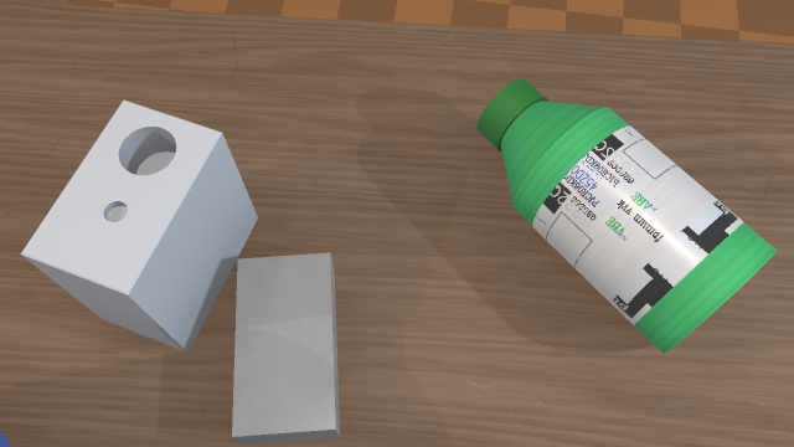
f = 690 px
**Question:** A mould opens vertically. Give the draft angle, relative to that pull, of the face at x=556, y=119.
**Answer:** about 57 deg

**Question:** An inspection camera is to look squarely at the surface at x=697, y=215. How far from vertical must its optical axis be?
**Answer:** about 9 deg

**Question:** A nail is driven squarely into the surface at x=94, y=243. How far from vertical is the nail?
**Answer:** about 0 deg

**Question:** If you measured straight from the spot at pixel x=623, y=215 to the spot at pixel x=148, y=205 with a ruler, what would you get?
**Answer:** about 168 millimetres

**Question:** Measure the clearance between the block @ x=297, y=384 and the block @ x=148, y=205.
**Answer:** about 8 millimetres

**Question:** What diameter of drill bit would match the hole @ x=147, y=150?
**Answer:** about 20 millimetres

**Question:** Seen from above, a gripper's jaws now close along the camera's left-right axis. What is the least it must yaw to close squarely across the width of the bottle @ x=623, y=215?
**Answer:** about 40 deg

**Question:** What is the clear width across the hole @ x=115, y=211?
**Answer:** about 8 millimetres

